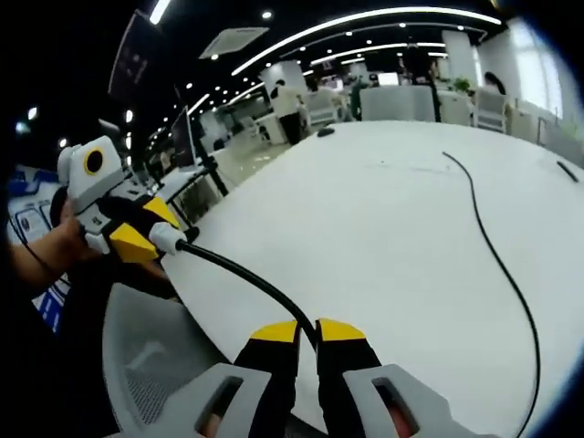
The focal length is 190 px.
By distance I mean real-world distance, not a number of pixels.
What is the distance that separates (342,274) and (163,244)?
0.796 ft

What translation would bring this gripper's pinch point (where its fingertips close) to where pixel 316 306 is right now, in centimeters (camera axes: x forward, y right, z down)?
(13.3, 1.8, 5.0)

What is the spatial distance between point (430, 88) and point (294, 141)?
319.7 cm

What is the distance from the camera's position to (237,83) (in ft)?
15.190

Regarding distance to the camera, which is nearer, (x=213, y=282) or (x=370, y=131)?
(x=213, y=282)

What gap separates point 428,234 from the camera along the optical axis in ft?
0.914

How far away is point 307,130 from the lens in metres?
3.539

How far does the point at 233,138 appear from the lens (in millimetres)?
4985

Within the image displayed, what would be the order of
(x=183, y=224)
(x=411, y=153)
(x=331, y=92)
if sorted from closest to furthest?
(x=411, y=153) → (x=183, y=224) → (x=331, y=92)

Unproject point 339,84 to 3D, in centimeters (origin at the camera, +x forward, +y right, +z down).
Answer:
(298.6, 77.0, -280.9)

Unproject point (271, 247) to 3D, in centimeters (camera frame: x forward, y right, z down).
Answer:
(38.7, -5.9, 4.1)

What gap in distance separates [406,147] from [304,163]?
14.97 inches

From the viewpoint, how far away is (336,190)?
0.477m

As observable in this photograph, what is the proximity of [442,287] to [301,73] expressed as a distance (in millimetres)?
6767

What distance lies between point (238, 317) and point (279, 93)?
3.687 metres

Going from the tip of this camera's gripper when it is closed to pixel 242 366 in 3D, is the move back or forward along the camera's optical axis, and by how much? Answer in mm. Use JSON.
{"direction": "back", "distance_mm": 70}

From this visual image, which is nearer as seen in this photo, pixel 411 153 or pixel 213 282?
pixel 213 282

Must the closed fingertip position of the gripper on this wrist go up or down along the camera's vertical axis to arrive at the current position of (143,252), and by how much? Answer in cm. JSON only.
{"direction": "up", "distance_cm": 4.1}

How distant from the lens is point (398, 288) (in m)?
0.232

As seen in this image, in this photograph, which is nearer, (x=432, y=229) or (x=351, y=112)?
(x=432, y=229)

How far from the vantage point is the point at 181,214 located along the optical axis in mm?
1447

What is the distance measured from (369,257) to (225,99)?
21.434 feet

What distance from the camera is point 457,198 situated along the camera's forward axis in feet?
1.009

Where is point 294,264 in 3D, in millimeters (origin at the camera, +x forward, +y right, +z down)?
(334, -11, 64)

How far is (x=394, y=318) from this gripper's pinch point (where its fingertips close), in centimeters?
14.8

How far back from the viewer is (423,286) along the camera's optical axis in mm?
217

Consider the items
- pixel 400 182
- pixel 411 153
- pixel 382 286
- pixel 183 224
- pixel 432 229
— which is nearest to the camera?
pixel 382 286
